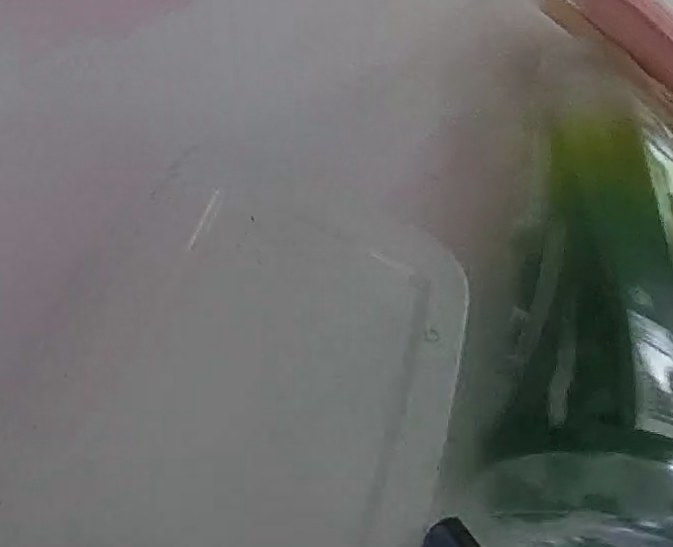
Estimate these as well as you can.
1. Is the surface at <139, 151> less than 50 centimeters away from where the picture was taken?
Yep.
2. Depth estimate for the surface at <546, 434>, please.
About 13.5 centimeters.
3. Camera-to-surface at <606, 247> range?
About 16.4 centimeters.
